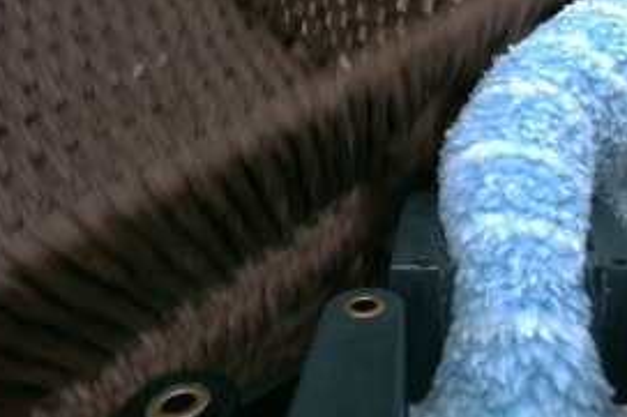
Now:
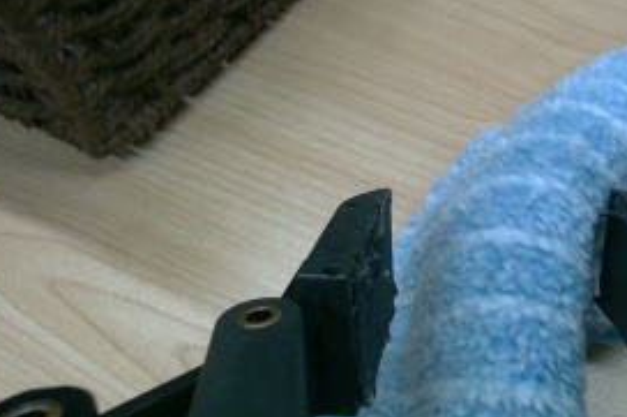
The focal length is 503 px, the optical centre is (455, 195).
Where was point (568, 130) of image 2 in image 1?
moved
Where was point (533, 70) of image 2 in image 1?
out of view
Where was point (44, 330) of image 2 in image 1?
out of view
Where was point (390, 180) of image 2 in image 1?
out of view
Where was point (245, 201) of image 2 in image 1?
out of view
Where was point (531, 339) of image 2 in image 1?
moved
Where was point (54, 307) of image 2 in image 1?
out of view
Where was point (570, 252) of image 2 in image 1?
moved
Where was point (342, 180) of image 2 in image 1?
out of view
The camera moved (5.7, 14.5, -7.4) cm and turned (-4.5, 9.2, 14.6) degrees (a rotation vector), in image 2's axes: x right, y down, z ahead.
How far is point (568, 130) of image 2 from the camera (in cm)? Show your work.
In image 1: it moved, so can't triangulate
Estimated depth ≈ 10.5 cm
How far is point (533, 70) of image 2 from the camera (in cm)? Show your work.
In image 1: out of view, so can't triangulate
Estimated depth ≈ 23.2 cm
